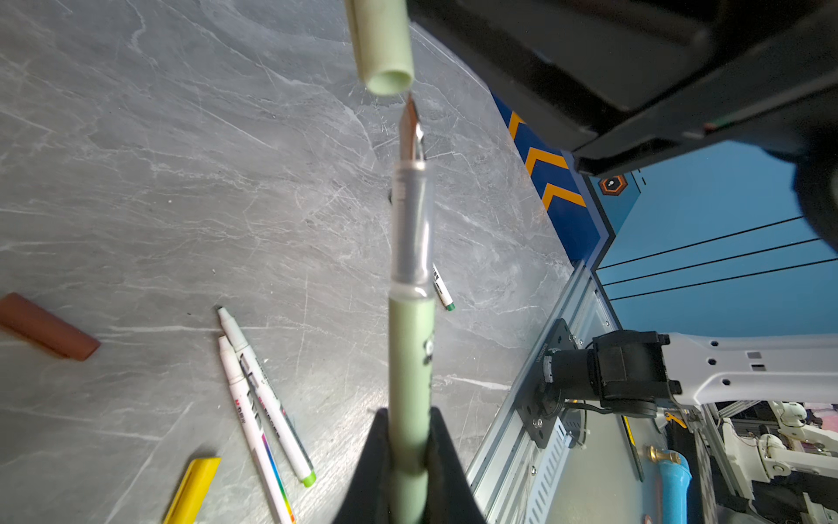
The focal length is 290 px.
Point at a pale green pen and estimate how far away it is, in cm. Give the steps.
Pixel: (406, 464)
Endpoints: (389, 309), (434, 309)
Size in the image = 434 - 389 = 45 px
True size ≈ 1.1 cm
Depth = focal length · true size / size in the image = 290 · 1.1 / 45 = 7.1 cm
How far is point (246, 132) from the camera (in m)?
0.25
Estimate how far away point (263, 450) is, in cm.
19.0
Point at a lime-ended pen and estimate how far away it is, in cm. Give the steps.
Pixel: (301, 463)
Endpoints: (222, 307), (311, 484)
Size in the image = √((311 - 222)² + (484 - 307)²) = 198 px
True size ≈ 13.0 cm
Depth = focal length · true size / size in the image = 290 · 13.0 / 198 = 19.0 cm
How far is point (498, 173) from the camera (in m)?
0.51
